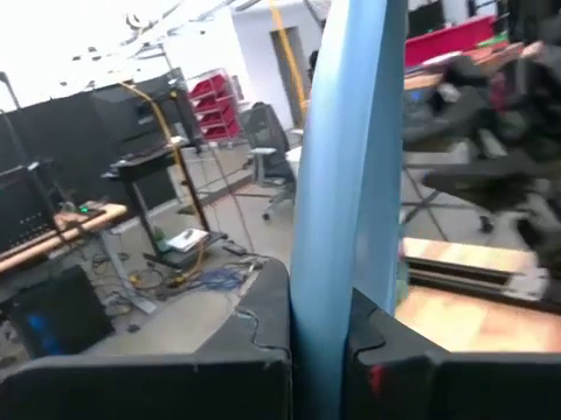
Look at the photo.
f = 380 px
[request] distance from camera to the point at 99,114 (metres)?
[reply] Close to 2.58 m.
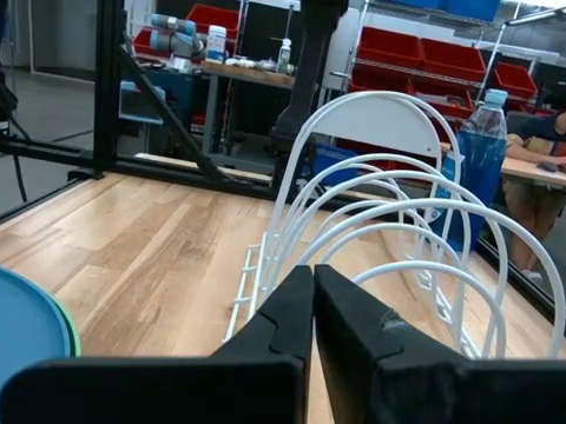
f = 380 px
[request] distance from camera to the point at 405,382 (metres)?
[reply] Close to 0.05 m.
